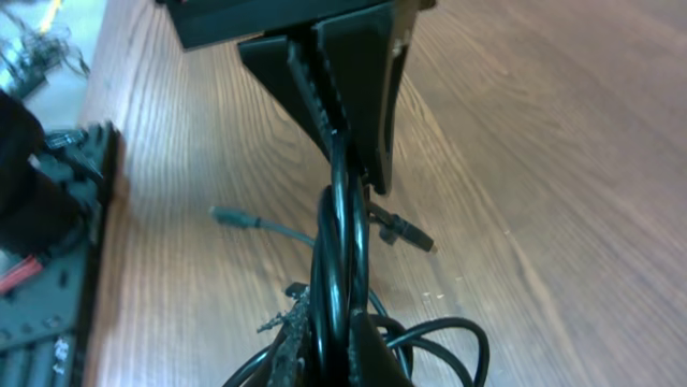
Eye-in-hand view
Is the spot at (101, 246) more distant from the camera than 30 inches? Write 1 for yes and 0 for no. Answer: 0
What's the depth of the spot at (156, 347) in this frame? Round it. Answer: 11 inches.
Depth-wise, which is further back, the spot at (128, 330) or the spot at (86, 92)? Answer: The spot at (86, 92).
